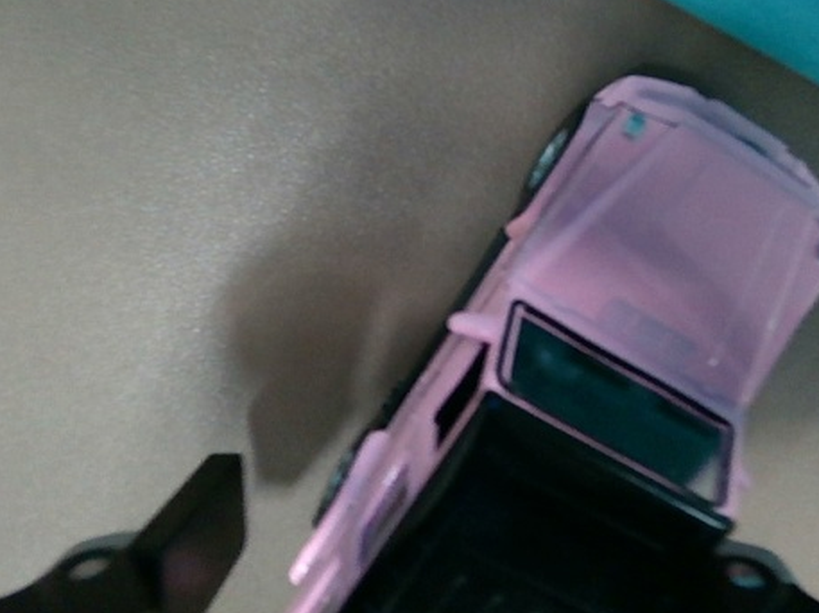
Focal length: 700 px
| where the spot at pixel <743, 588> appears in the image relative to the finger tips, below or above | below |
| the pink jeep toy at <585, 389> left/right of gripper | right |
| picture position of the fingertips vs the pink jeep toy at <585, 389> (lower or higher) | lower |
